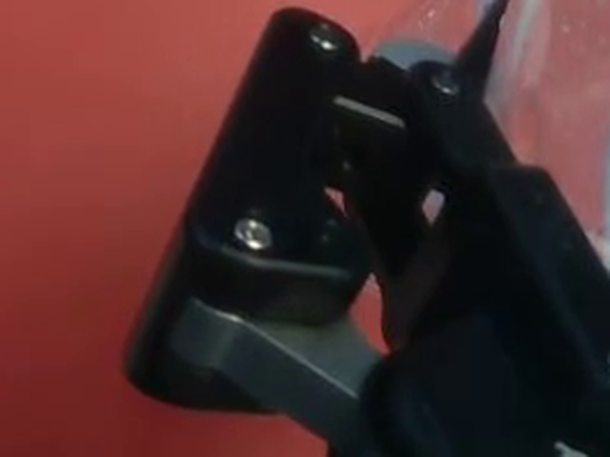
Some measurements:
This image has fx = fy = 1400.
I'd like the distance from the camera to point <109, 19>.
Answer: 37.6 cm
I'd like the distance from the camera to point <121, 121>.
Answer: 37.4 cm
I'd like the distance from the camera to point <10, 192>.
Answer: 36.6 cm
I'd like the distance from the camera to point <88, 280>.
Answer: 36.9 cm
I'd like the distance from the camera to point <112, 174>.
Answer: 37.2 cm
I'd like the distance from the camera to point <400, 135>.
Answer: 18.4 cm
